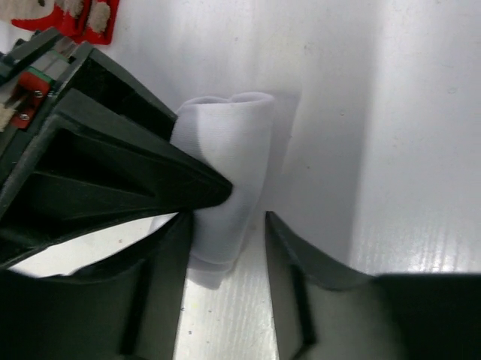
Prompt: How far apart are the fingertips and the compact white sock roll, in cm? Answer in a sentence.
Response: That's about 4.5 cm.

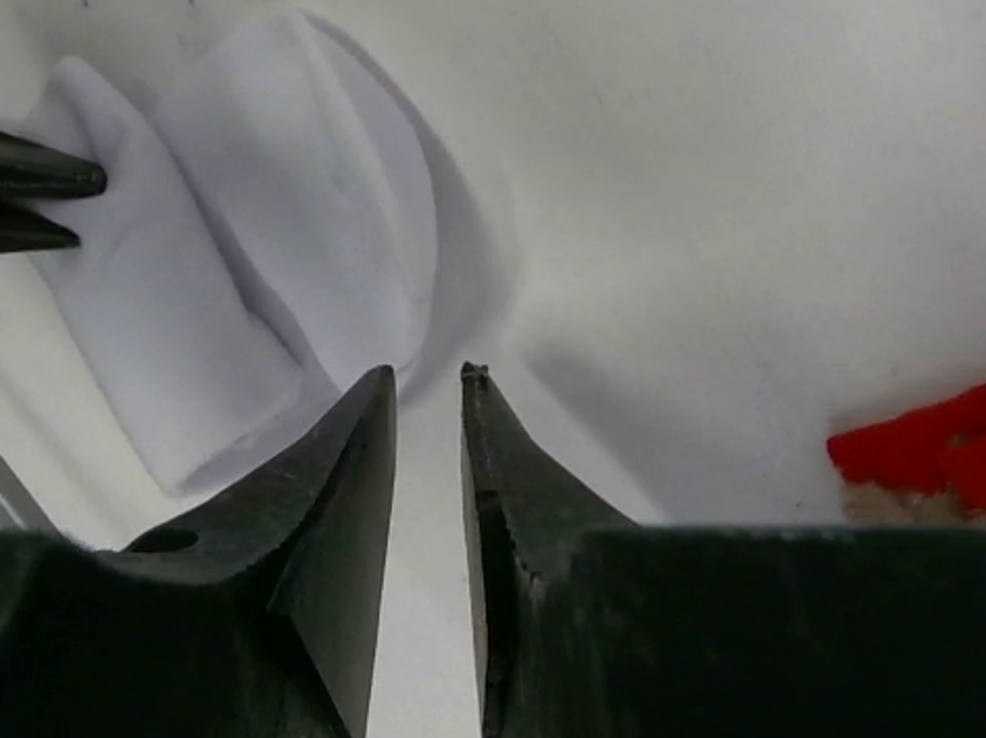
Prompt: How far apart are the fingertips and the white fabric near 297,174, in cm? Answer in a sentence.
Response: That's about 5.7 cm.

